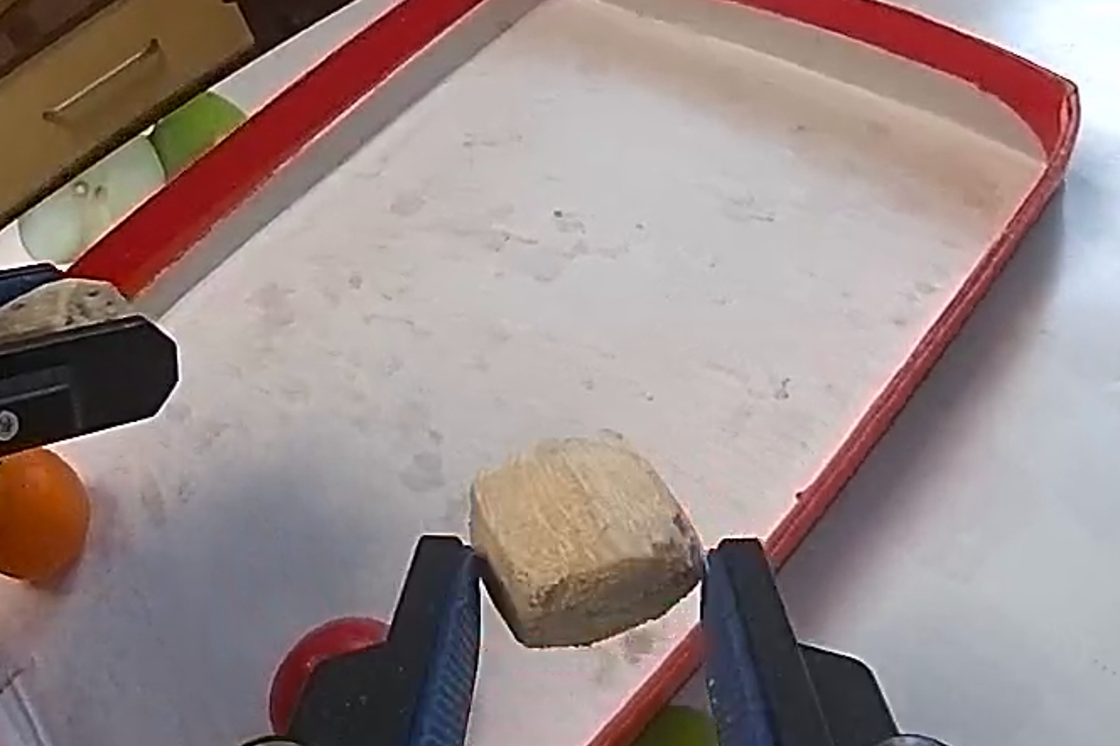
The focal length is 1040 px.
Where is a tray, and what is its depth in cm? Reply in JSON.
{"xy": [690, 201], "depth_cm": 28.0}
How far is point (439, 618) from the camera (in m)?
0.099
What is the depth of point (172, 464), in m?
0.258
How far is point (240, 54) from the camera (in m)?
1.754
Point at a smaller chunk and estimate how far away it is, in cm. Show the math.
Position in the image: (587, 544)
Endpoints: (534, 446), (626, 630)
Size in pixels = sqrt((626 - 534)^2 + (630 - 446)^2) = 206 px
Physical size: about 2.5 cm
Depth = focal length * physical size / size in pixels = 1040 * 2.5 / 206 = 12.6 cm
